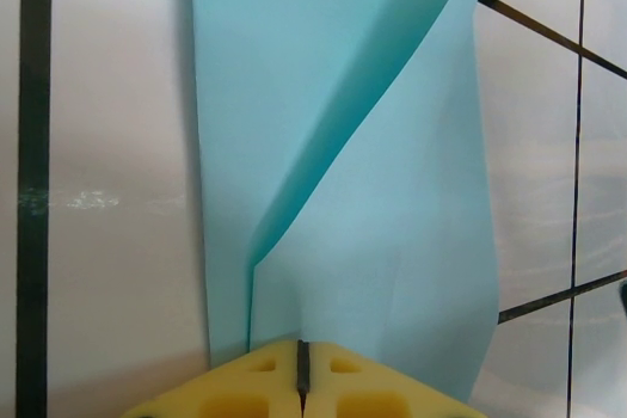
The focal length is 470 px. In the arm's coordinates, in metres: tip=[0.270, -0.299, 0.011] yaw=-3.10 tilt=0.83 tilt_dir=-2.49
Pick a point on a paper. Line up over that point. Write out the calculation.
Paper: pixel (348, 217)
Going straight down, the gripper lands at: (288, 359)
Offset right in the image: about 0.017 m
Offset up in the image: about 0.029 m
Image right, in the arm's axes = (cos(yaw), sin(yaw)) = (cos(-3.10), sin(-3.10)) = (-0.999, -0.042)
Image up, in the arm's axes = (-sin(yaw), cos(yaw)) = (0.042, -0.999)
Move = offset right * image right + offset up * image up = 0.017 * (-0.999, -0.042) + 0.029 * (0.042, -0.999) = (-0.016, -0.030) m
Goal = tip + move = (0.270, -0.299) + (-0.016, -0.030) = (0.254, -0.329) m
Distance to move = sqrt((-0.016)^2 + (-0.030)^2) = 0.034 m
Lined up before moving (within 0.02 m)? 0.034 >= 0.02, so no
